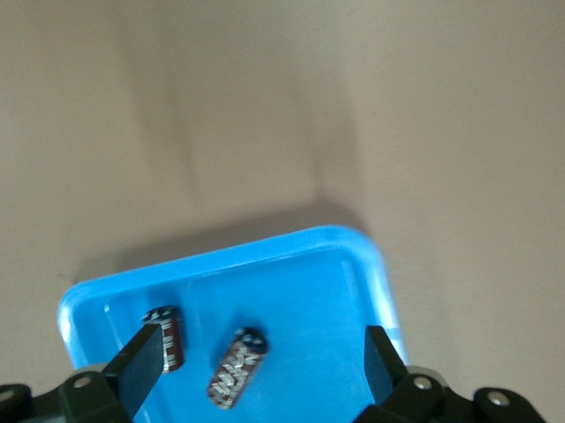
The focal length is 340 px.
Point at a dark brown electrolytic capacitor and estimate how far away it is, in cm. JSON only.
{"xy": [245, 352], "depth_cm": 26.7}
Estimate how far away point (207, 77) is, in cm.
25.6
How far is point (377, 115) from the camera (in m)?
0.244
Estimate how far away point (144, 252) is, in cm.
29.1
